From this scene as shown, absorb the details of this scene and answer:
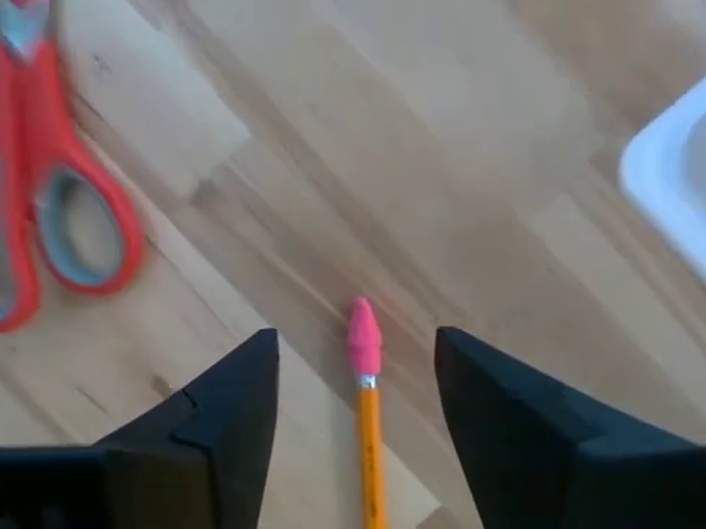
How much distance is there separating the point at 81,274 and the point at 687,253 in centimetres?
21.2

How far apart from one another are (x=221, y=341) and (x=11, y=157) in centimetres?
9.9

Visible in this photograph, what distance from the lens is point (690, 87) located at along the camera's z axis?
164 mm

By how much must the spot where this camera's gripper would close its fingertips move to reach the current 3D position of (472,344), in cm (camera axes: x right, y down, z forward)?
(2.1, -0.3, -1.3)

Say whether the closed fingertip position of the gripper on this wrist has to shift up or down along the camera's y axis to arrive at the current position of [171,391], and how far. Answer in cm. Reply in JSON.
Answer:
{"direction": "down", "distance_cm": 2.8}

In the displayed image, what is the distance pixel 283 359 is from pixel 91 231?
3.32 inches

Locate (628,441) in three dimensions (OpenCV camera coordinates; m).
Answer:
(0.034, 0.022, 0.061)

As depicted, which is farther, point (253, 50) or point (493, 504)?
point (253, 50)

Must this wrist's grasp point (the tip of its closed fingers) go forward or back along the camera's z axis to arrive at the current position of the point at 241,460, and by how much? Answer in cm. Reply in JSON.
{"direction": "back", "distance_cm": 3.9}

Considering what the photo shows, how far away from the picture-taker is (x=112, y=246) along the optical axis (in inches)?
6.64

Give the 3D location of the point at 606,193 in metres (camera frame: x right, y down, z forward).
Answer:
(0.085, -0.024, 0.167)

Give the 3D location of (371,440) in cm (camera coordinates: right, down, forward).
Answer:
(0.6, 6.3, 17.1)

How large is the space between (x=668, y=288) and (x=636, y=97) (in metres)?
0.065

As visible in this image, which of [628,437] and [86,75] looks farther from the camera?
[86,75]

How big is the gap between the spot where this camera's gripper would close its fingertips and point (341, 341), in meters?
0.063

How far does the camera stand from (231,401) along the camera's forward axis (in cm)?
6.8

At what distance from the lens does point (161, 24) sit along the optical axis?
16.3 cm

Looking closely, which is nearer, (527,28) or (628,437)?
(628,437)

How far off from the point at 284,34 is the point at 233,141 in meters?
0.040

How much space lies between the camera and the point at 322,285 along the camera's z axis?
0.170 m

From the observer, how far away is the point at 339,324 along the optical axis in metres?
0.171

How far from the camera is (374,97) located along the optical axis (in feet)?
0.538

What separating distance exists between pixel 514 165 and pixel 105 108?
14.5 centimetres

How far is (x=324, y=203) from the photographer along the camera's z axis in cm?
16.7

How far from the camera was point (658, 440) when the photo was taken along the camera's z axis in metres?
0.063
